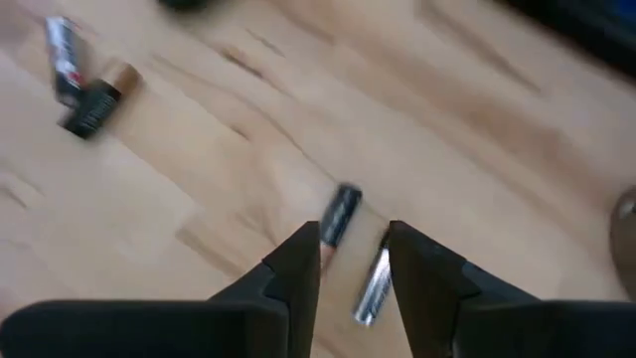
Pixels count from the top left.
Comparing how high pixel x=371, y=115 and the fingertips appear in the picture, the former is higher.
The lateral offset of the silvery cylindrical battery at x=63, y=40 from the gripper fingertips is 6 inches to the left.
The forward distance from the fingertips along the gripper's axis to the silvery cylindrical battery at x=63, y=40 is 4 inches.
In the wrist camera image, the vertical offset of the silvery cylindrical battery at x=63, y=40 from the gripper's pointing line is 3 inches up.
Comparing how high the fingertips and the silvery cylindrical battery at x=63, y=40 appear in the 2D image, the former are lower.
